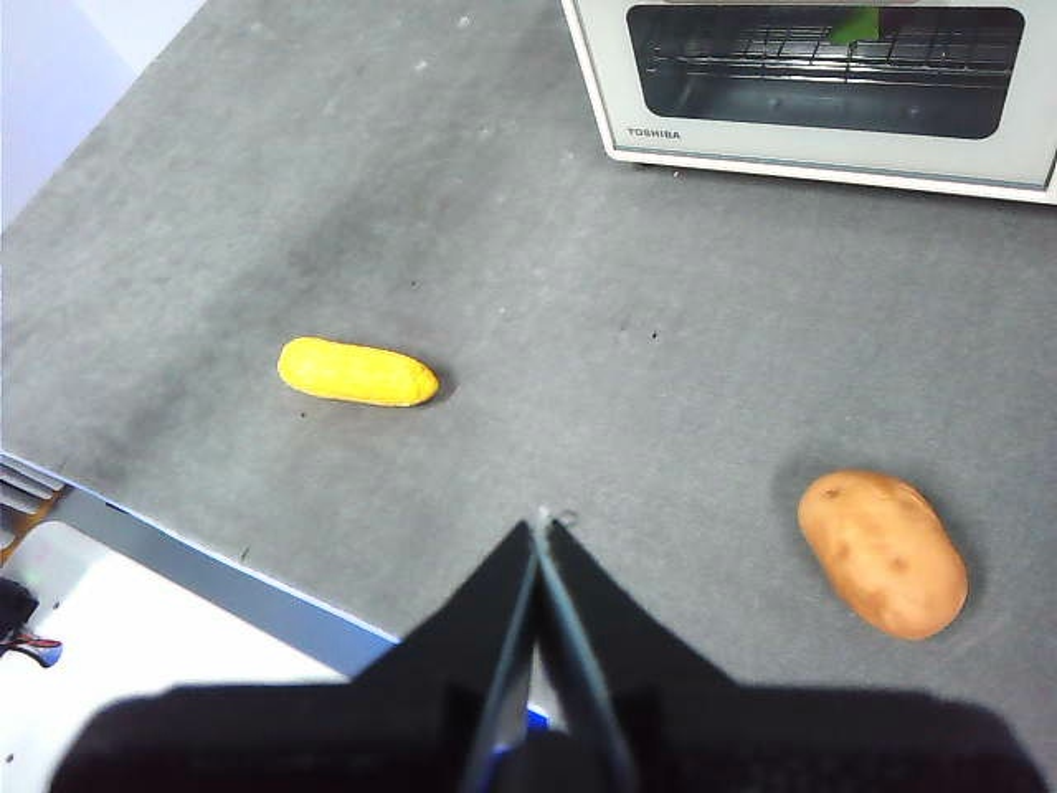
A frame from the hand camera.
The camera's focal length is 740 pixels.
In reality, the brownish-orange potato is 2.3 inches wide.
